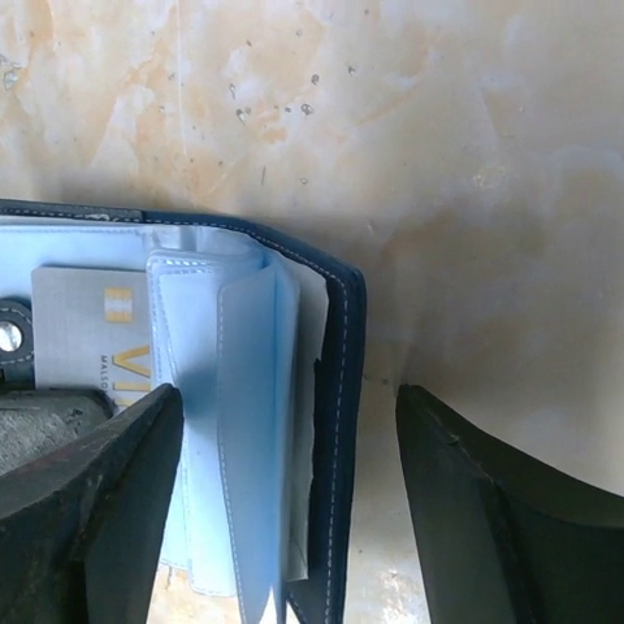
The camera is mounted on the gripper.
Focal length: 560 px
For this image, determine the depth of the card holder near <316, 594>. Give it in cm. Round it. 15
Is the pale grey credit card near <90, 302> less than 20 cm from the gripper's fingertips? yes
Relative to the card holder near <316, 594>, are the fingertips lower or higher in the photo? higher
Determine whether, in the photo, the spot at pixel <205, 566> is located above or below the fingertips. below
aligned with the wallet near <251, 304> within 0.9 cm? no
